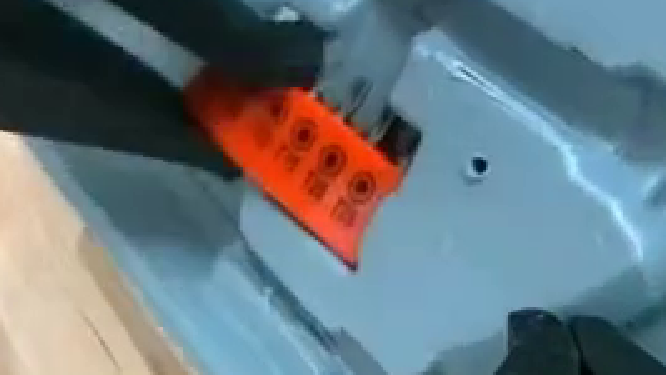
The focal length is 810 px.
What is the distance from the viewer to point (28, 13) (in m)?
0.140

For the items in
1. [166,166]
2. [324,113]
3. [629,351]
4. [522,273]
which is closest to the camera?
[629,351]

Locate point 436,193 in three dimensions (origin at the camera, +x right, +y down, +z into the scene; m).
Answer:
(0.016, 0.001, 0.120)

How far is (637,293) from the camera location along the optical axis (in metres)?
0.096

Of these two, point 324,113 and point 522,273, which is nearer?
point 522,273

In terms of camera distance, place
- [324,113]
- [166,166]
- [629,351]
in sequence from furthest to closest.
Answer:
[166,166] > [324,113] > [629,351]

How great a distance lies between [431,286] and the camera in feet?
0.390

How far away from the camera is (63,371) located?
22.4cm

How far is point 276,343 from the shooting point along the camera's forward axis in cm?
14.9

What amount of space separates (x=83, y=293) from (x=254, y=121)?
0.095 metres

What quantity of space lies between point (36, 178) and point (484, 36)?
15.7 cm

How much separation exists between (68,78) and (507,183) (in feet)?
0.235

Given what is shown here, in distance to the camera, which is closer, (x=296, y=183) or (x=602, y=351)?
(x=602, y=351)

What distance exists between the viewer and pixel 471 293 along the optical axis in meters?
0.114

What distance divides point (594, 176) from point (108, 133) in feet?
0.266

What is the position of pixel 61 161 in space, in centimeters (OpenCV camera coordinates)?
(-5.6, -0.5, 18.6)

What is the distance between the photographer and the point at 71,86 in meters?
0.138

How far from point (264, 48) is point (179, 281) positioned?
50 mm

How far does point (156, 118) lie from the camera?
0.147 meters

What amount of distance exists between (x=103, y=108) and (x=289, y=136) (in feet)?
0.097

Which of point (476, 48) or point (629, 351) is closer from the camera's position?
point (629, 351)

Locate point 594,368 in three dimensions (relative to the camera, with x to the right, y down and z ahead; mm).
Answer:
(28, 19, 82)

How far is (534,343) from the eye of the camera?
0.296ft
